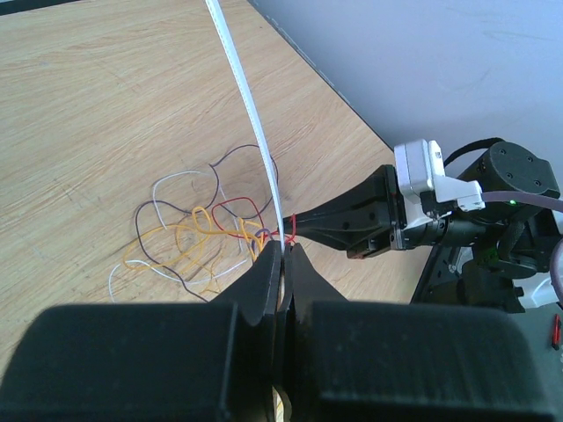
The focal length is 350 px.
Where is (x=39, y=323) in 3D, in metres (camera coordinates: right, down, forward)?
(-0.024, 0.011, 0.034)

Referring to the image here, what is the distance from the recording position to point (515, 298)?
458 millimetres

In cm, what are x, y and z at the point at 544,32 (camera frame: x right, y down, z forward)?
(43.0, -29.4, 55.8)

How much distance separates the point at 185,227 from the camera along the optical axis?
1.455 feet

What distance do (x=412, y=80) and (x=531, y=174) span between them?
0.49 meters

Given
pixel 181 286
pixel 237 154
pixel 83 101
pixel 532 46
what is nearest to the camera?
pixel 181 286

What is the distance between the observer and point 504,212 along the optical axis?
0.994 ft

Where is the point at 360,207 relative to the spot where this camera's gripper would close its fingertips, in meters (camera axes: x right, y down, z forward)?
(0.082, -0.023, 0.184)

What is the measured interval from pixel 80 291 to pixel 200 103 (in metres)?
0.33

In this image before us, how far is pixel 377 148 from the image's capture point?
0.72 meters

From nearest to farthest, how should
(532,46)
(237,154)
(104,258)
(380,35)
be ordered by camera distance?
1. (104,258)
2. (237,154)
3. (532,46)
4. (380,35)

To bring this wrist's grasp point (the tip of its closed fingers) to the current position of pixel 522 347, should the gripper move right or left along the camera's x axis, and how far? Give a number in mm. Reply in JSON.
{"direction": "right", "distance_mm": 29}

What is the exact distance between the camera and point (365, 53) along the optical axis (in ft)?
2.40

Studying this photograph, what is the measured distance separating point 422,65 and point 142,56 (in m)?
0.53

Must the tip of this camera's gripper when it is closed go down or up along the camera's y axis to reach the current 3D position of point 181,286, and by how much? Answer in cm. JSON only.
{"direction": "down", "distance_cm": 7.1}

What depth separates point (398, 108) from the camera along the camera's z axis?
2.507 feet

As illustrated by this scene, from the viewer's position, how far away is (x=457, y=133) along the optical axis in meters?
0.73

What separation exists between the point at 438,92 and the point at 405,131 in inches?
4.40

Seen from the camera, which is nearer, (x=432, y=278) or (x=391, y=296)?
(x=391, y=296)

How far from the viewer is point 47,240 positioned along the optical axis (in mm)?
362

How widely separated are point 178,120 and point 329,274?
1.058ft

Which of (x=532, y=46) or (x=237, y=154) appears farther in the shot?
(x=532, y=46)

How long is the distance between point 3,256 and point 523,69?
0.81 meters

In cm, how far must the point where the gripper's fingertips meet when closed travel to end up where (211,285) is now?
29.9

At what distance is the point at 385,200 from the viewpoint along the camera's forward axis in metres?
0.31

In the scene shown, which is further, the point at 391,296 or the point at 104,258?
the point at 391,296

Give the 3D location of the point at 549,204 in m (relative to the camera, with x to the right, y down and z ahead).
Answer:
(0.207, -0.006, 0.264)
